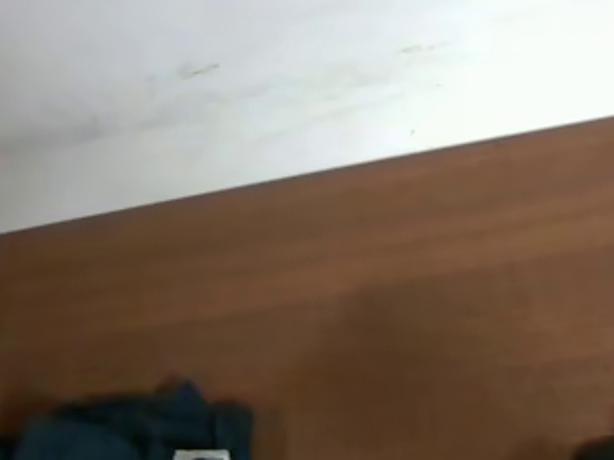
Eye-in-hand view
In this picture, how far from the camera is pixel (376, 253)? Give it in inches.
26.2

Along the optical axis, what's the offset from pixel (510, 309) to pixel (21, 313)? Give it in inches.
3.7

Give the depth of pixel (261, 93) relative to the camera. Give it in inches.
24.8

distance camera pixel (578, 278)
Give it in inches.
24.1

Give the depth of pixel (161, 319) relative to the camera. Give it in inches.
26.3

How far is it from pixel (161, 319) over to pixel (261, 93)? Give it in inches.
9.5

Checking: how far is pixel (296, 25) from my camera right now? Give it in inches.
22.5

